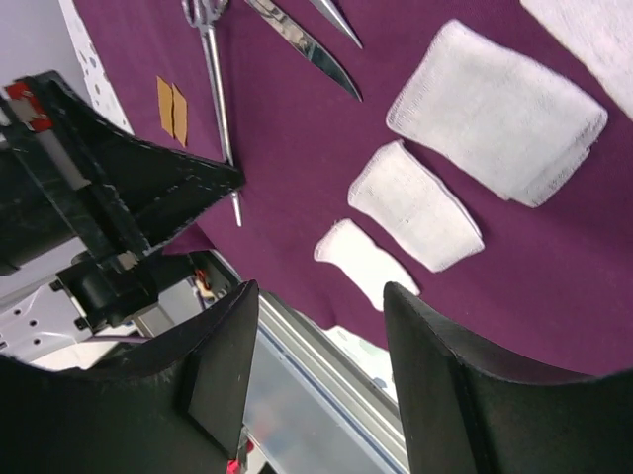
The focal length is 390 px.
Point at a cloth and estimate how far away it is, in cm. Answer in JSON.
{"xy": [501, 116], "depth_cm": 15.0}
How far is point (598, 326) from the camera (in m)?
0.165
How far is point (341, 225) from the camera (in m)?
0.257
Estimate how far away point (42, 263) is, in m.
0.697
